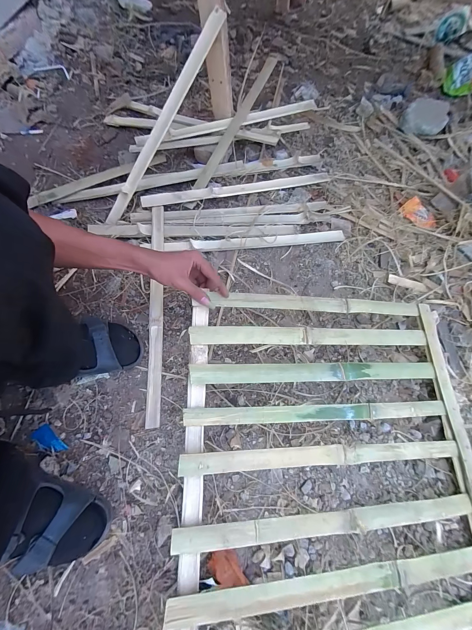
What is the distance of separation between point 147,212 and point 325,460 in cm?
63.6

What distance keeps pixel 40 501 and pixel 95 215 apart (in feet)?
1.89

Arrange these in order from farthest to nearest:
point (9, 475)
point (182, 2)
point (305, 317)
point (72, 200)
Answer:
point (182, 2) > point (72, 200) > point (305, 317) > point (9, 475)

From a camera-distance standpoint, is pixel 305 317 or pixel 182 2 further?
pixel 182 2

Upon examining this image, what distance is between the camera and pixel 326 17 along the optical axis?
0.99m

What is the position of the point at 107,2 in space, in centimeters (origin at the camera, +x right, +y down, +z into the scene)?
(-42.8, -103.6, 82.0)

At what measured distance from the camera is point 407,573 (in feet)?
1.14

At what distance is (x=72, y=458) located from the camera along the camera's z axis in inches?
16.92

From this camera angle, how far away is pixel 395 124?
0.79 m

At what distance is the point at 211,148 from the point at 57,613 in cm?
94.9

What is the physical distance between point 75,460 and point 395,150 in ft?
3.66

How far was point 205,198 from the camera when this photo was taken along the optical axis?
0.63m

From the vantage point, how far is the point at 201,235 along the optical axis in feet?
1.97

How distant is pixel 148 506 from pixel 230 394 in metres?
0.22

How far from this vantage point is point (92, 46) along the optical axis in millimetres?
756

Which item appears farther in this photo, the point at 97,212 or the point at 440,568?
the point at 97,212

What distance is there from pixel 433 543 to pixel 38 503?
2.032ft

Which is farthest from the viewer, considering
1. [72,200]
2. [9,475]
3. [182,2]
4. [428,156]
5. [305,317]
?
[182,2]

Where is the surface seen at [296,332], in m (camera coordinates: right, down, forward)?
(0.108, 0.032, 0.443)

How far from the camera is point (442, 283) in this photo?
56.9 cm

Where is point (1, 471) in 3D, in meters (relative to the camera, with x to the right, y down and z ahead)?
(-0.330, 0.220, 0.347)

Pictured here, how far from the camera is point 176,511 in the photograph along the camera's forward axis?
1.343 feet
